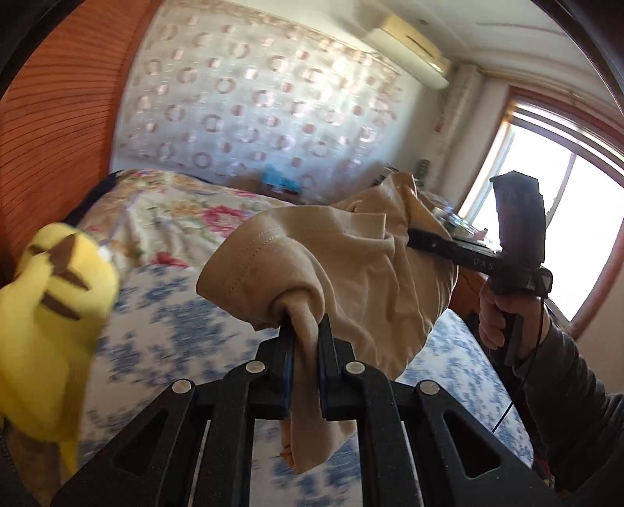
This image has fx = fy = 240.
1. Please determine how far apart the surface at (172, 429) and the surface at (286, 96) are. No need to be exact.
198 centimeters
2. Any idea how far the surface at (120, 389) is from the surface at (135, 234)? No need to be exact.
62 centimeters
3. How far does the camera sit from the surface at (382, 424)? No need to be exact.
5 centimeters
